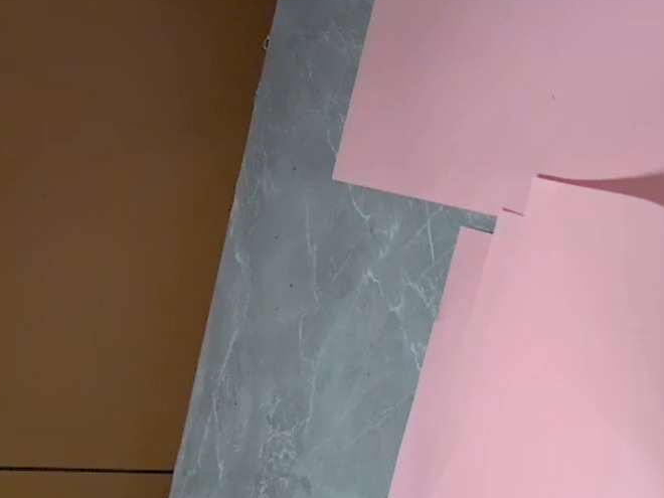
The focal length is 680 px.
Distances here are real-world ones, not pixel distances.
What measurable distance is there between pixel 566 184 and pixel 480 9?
0.351 ft

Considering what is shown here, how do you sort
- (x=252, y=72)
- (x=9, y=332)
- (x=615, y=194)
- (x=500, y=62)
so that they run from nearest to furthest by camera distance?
(x=615, y=194) → (x=500, y=62) → (x=9, y=332) → (x=252, y=72)

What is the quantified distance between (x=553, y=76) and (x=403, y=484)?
0.166m

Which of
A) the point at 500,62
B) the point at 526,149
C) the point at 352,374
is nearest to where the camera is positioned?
the point at 526,149

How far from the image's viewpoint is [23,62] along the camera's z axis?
0.544 meters

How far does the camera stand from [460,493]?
0.816 feet

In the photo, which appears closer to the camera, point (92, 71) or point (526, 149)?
point (526, 149)

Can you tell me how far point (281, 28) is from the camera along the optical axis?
527 millimetres

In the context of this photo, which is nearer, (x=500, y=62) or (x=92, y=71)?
(x=500, y=62)

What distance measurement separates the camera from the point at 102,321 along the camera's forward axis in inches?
22.72

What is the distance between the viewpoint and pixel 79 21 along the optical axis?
21.78 inches

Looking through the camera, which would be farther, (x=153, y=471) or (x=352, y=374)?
(x=153, y=471)

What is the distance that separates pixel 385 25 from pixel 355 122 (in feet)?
0.162

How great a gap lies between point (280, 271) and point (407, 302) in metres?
0.152

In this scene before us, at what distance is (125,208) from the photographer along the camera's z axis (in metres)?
0.574

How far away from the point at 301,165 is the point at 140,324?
21.1 centimetres

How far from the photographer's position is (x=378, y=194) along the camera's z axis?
35.6 cm

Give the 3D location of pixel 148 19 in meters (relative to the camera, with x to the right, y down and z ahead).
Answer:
(-0.116, -0.146, 0.568)

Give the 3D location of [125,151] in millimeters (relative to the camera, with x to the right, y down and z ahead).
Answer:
(-136, -60, 570)

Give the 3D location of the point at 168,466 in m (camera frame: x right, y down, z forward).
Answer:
(-0.128, 0.170, 0.609)

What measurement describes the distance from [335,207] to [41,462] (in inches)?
12.78

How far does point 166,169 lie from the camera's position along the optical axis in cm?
58.0

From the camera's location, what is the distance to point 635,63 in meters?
0.217
